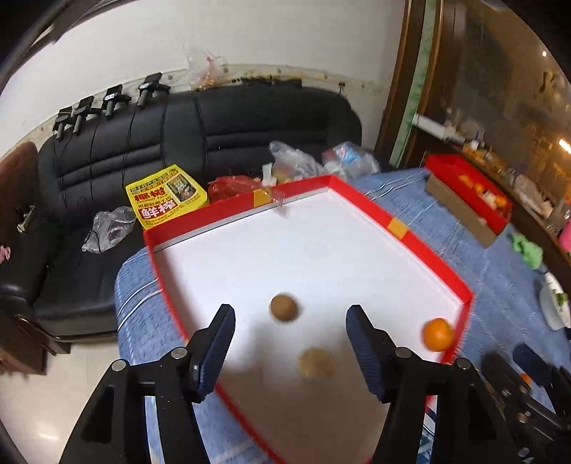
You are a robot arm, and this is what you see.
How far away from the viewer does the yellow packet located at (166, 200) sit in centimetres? 62.4 centimetres
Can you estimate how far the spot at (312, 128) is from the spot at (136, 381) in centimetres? 118.3 centimetres
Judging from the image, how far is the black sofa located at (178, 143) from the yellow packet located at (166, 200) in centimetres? 35.5 centimetres
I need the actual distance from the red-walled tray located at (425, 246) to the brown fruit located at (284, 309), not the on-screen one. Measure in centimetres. 19.8 centimetres
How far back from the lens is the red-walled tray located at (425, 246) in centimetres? 23.6 centimetres
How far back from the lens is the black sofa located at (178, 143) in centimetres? 78.6 centimetres
